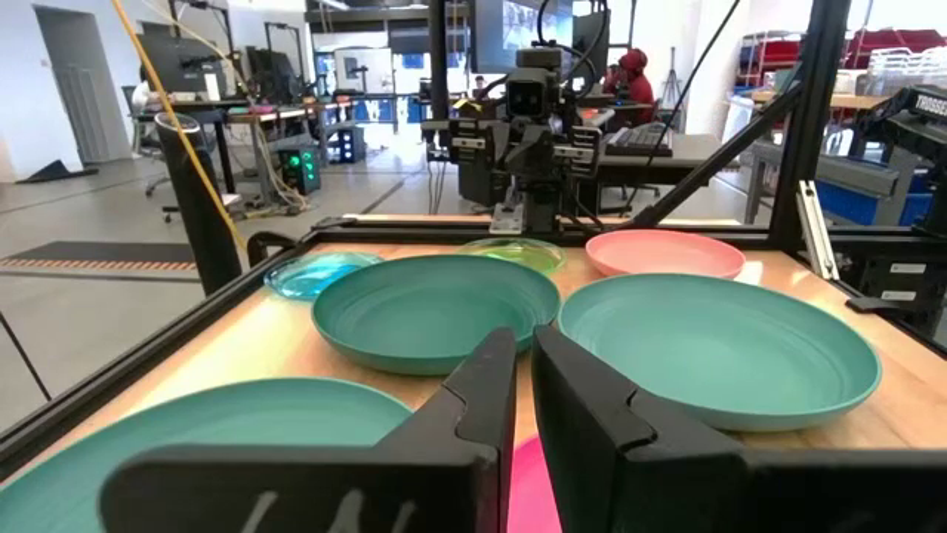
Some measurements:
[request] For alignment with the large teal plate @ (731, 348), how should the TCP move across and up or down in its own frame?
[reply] Right 22.8 centimeters / down 16.6 centimeters.
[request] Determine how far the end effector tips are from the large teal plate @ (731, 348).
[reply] 41.3 centimeters.
